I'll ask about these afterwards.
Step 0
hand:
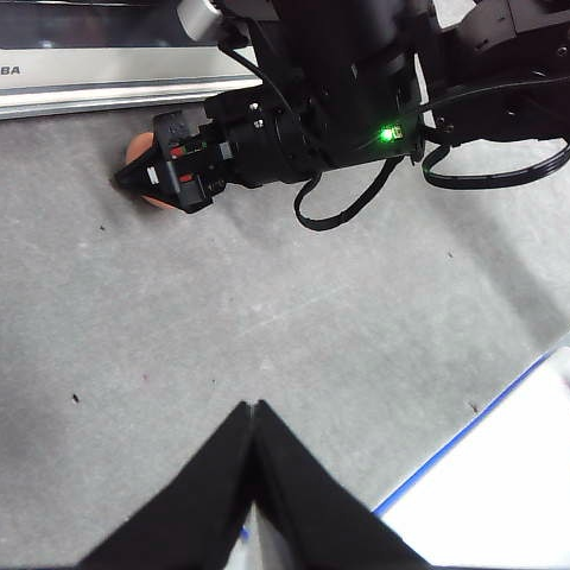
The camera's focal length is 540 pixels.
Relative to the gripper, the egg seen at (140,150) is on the left.
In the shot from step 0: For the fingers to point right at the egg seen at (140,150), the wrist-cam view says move up.
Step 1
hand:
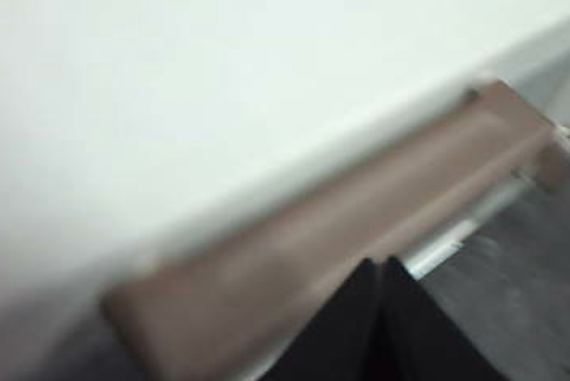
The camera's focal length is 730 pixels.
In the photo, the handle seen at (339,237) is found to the left of the gripper.
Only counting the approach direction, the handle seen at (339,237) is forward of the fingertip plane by 1.8 inches.
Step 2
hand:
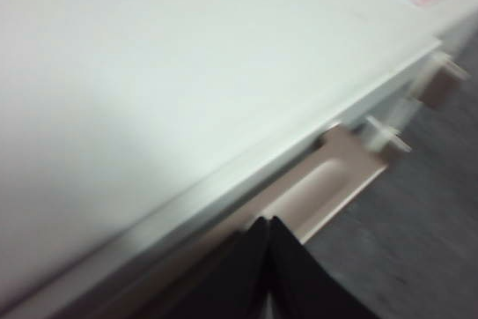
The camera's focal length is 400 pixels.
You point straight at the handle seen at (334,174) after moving 0.9 inches right and 0.2 inches up.
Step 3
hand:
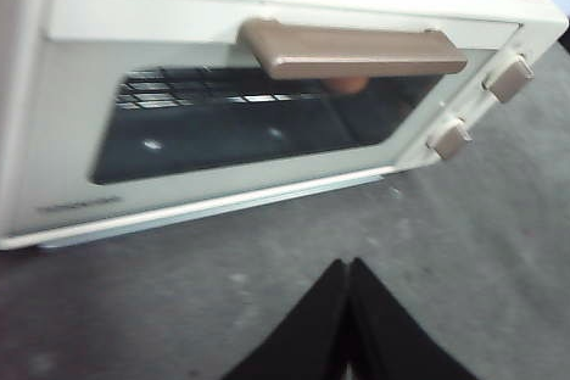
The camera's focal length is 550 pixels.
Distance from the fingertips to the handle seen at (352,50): 5.9 inches.
